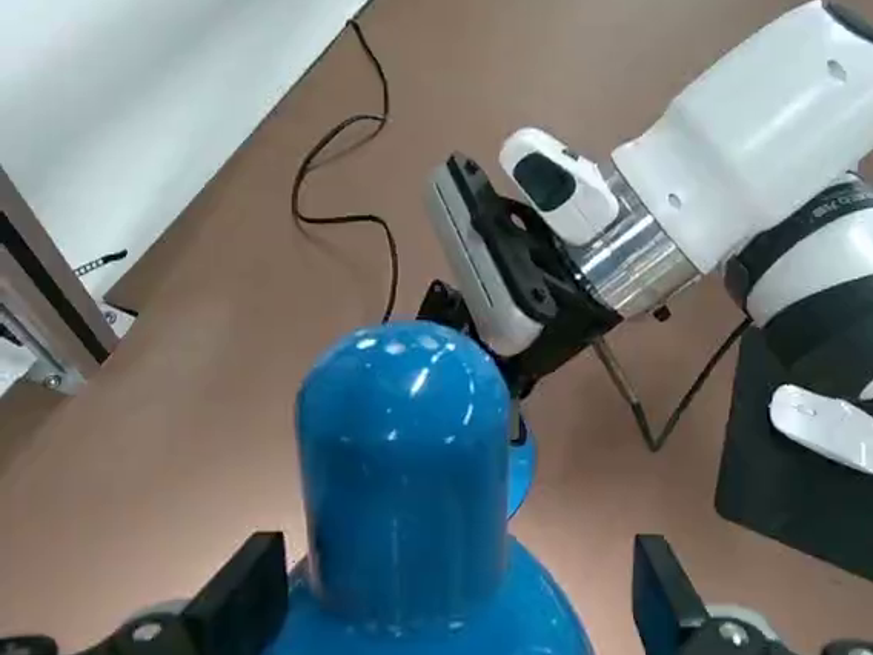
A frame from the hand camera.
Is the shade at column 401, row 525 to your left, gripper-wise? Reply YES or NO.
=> YES.
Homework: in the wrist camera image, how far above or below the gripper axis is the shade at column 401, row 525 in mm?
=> up: 17
